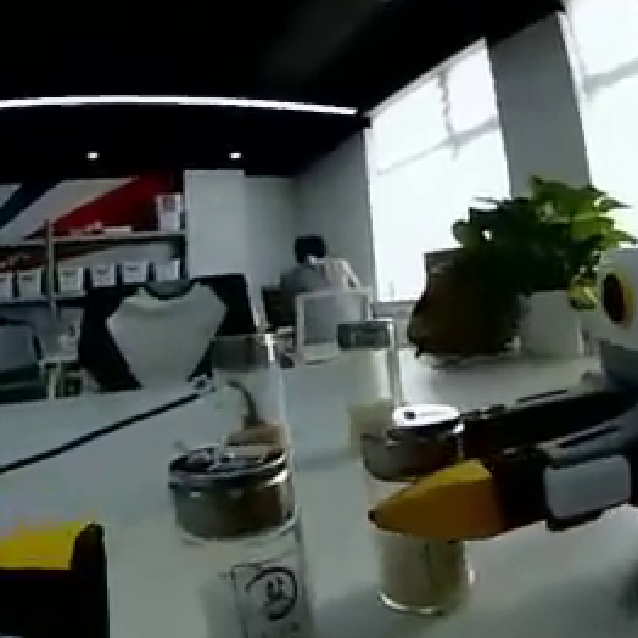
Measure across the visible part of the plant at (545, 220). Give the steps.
Real size ≈ 22.8 cm
Edge pixels: (535, 291), (552, 180)
Apparent size = √((552 − 535)² + (291 − 180)²) = 112 px
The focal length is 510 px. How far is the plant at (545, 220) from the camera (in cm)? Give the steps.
Depth = focal length × real size ÷ apparent size = 510 × 22.8 ÷ 112 = 103.8 cm
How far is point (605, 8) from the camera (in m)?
2.386
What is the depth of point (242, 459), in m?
0.166
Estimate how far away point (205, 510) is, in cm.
14.8
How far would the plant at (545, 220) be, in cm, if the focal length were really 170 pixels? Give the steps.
Depth = focal length × real size ÷ apparent size = 170 × 22.8 ÷ 112 = 34.6 cm
